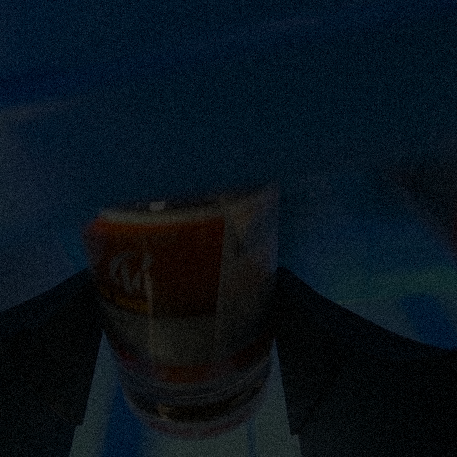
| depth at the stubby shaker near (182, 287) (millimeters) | 98 |
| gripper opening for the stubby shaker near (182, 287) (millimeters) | 55 |
